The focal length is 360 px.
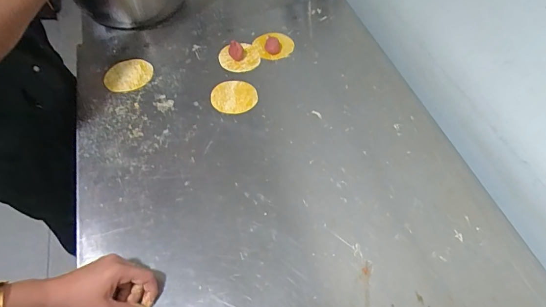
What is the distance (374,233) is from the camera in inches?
20.42

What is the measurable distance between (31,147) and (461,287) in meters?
0.791

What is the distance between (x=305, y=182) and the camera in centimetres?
57.3

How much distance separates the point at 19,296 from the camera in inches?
16.41

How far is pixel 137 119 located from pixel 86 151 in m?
0.097

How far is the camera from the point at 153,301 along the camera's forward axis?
1.556 feet

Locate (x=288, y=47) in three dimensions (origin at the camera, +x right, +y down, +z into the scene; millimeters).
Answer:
(33, -218, 745)

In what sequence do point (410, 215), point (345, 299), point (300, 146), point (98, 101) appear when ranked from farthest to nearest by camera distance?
point (98, 101) → point (300, 146) → point (410, 215) → point (345, 299)

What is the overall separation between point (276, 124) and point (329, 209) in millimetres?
187

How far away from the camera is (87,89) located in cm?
71.8

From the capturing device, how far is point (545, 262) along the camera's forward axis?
0.518 m

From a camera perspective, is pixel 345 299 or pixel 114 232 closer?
pixel 345 299

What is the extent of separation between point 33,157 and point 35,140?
3.9 cm

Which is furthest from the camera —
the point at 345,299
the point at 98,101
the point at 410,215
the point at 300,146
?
the point at 98,101

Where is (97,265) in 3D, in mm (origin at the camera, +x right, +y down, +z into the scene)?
(-214, 138, 460)

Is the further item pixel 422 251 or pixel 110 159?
pixel 110 159

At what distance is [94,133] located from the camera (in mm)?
641

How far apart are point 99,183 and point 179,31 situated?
0.388 meters

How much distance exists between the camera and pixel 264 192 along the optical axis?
57.0 centimetres

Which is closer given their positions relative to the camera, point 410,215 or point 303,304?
point 303,304

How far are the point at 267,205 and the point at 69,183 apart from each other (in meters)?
0.506

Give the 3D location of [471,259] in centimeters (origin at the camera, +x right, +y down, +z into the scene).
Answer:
(27.7, 14.7, 48.9)

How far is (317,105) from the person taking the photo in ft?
2.166
